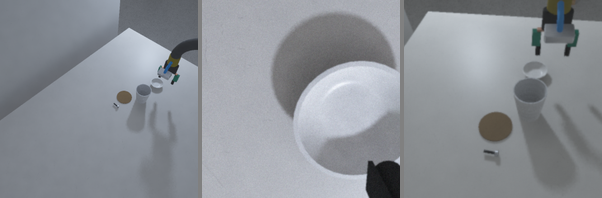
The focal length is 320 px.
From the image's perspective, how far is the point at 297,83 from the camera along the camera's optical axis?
20.4 centimetres

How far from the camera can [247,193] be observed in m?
0.23

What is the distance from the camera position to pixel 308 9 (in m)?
0.19

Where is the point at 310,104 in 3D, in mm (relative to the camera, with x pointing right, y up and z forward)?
(6, -4, 199)

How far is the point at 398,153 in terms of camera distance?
0.666 ft

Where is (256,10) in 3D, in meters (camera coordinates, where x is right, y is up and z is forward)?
(-0.027, 0.054, 0.187)

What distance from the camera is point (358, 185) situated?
232 millimetres

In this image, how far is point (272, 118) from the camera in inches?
8.31

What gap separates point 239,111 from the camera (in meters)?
0.21

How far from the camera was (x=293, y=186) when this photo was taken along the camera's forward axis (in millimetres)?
229

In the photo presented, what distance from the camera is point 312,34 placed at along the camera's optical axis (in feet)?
0.64
